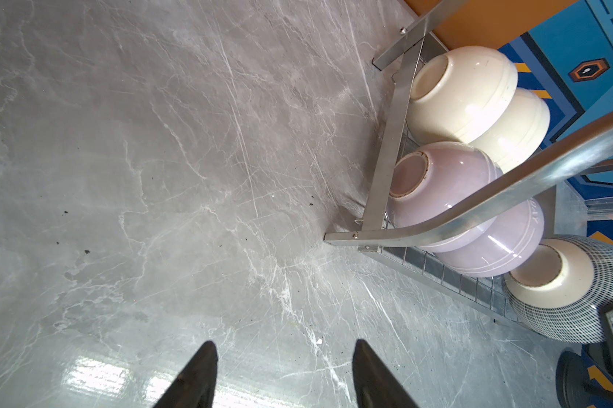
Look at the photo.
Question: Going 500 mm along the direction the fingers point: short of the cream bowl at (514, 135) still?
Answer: No.

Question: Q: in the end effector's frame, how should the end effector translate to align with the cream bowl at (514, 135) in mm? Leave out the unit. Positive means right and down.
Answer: +253, -39

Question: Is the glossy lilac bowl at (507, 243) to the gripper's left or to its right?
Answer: right

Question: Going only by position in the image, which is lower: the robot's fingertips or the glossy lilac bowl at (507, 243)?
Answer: The robot's fingertips.

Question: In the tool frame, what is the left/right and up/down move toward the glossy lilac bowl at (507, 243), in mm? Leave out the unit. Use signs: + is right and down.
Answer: +219, +46

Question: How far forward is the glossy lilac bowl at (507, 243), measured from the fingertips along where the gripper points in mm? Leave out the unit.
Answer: 143

